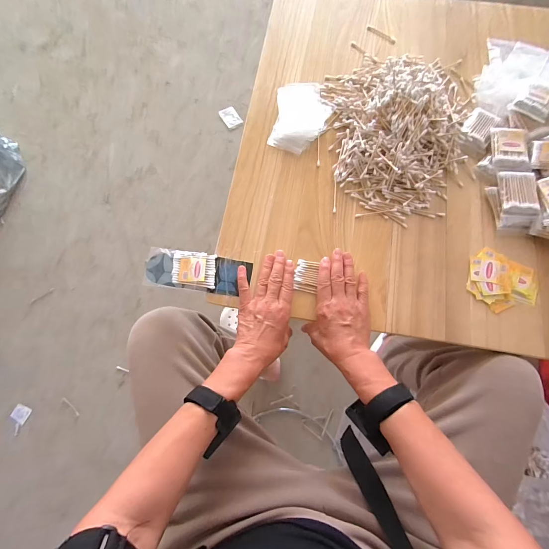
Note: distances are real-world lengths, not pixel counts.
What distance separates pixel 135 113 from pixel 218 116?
33.6 cm

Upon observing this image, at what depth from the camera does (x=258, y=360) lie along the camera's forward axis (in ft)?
1.312

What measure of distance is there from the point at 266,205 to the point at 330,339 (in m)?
0.259

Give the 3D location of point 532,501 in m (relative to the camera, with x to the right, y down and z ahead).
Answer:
(0.622, 0.548, 0.704)

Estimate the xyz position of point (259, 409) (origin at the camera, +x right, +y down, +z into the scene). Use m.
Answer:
(-0.047, 0.415, 0.902)

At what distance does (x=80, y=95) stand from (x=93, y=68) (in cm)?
14.1

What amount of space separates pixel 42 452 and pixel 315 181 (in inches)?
43.20

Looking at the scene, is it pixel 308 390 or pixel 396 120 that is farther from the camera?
pixel 308 390

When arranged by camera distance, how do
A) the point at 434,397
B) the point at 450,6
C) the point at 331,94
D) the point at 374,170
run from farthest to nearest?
the point at 450,6 > the point at 331,94 > the point at 374,170 > the point at 434,397

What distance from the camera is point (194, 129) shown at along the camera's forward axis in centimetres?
117.2

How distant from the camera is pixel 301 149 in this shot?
21.56 inches

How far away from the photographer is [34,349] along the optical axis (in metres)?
0.913

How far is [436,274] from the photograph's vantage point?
484mm

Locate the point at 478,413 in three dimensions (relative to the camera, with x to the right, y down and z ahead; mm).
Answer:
(291, 199, 417)

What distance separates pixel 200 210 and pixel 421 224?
2.602 feet

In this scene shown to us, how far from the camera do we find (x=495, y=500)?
26.2 cm

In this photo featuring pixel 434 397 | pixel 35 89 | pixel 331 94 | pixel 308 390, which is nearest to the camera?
pixel 434 397

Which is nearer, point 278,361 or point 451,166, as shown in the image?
point 451,166

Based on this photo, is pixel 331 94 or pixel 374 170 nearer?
pixel 374 170

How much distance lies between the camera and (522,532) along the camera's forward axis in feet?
0.793

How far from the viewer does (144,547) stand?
265mm

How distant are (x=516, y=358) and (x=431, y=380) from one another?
12.8 cm

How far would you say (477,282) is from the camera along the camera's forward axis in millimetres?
477
